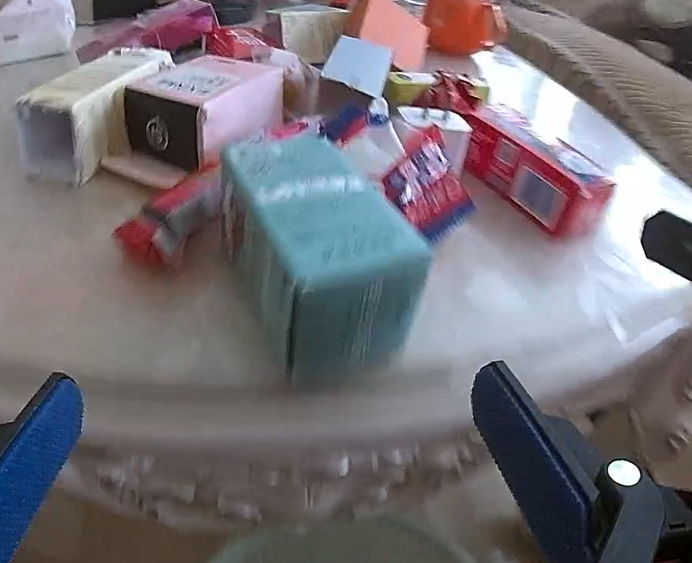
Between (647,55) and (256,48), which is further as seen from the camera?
(647,55)

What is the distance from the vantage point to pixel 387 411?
0.169m

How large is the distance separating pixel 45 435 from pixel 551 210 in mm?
259

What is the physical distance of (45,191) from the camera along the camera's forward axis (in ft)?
0.739

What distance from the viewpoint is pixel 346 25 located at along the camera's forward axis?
0.382 metres

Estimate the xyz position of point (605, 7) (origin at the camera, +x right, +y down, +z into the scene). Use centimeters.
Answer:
(94.1, -90.2, 128.3)

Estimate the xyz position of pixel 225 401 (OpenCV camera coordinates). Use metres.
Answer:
(-0.041, 0.042, 0.159)

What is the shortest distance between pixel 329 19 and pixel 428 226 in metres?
0.259

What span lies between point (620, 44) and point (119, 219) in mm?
1344

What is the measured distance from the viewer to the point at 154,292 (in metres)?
0.185

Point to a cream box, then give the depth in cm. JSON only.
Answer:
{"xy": [81, 114], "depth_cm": 21.4}

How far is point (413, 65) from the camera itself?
39.1cm

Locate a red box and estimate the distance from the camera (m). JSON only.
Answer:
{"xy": [535, 169], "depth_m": 0.258}

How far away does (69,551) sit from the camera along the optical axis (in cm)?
47.0

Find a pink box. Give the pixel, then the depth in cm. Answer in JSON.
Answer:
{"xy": [198, 106], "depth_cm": 22.1}

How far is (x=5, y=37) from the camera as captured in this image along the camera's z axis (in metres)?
0.374

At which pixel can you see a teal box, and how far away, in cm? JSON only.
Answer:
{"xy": [324, 254], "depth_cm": 14.0}

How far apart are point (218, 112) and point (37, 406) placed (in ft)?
0.617

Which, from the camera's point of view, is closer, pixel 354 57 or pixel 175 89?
pixel 175 89

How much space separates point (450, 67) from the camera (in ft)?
1.684

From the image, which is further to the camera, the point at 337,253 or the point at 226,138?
the point at 226,138
